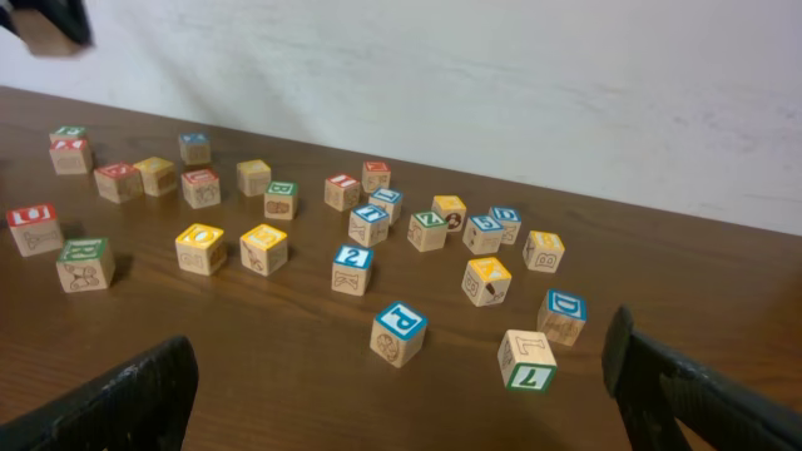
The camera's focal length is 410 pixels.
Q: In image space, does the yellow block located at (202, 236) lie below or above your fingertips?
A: In the photo, the yellow block located at (202, 236) is above the fingertips.
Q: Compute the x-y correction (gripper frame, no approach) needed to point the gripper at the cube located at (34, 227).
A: The sideways and vertical offset from the gripper's axis to the cube located at (34, 227) is 0.301 m left and 0.070 m down.
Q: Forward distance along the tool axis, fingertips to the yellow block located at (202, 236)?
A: Roughly 0.240 m ahead of the tips.
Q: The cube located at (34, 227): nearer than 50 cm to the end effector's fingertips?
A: yes
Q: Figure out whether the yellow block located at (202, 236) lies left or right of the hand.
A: Left, as far as I can tell.
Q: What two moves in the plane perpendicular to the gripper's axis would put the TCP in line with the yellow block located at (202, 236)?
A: The gripper should go 0.169 m left and 0.083 m down.
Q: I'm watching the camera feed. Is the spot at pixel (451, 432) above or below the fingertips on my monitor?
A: The spot at pixel (451, 432) appears below the fingertips in the picture.
